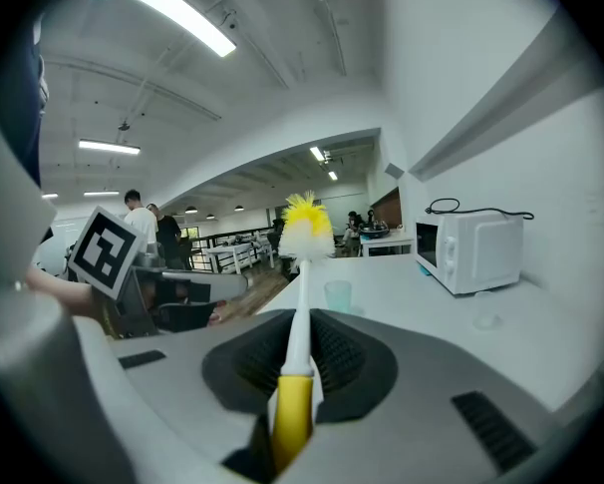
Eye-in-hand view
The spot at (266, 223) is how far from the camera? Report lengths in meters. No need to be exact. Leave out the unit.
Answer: 5.16
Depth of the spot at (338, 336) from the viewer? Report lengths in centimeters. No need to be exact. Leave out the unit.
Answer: 7
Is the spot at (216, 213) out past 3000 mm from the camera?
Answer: yes
